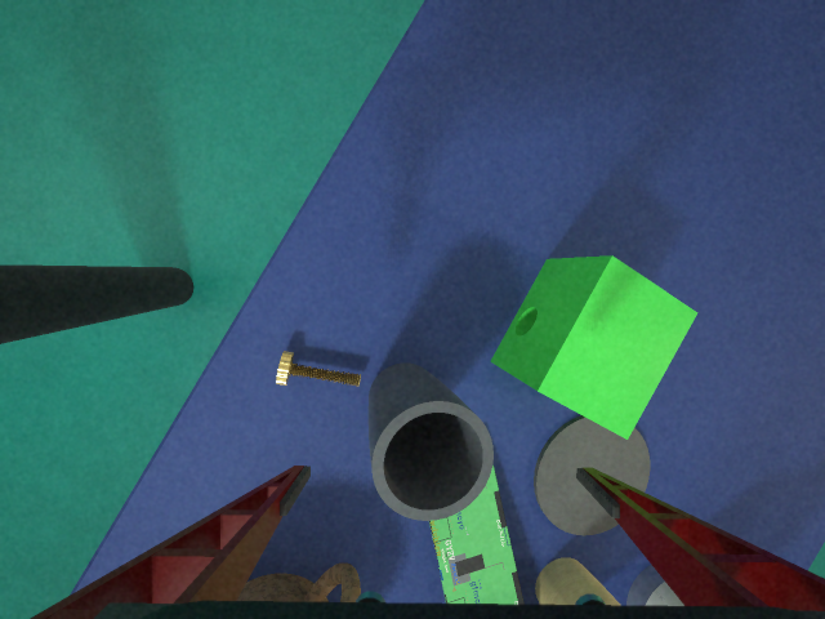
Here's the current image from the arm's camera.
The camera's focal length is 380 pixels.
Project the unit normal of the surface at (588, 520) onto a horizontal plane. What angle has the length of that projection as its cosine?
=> 90 degrees.
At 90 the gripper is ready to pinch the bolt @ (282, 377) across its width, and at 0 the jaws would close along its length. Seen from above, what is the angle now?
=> 13 degrees.
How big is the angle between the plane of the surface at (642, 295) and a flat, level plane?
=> 0 degrees.
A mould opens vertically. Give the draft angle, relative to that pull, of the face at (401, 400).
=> 1 degree.
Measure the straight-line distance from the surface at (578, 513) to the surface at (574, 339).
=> 15.8cm.
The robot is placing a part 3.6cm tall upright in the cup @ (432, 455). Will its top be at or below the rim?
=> Yes.
